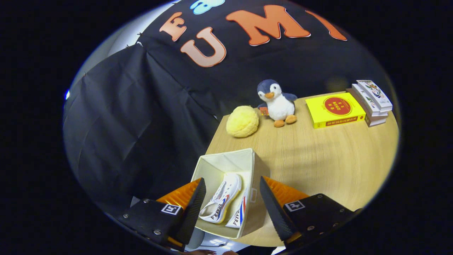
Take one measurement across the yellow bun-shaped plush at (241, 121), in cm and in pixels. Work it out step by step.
Actual size ≈ 16.7 cm
Endpoints: (226, 121), (259, 121)
Size in pixels = 259 − 226 = 33 px
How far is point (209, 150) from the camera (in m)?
0.69
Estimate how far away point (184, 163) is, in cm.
106.0
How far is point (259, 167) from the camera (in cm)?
29.5
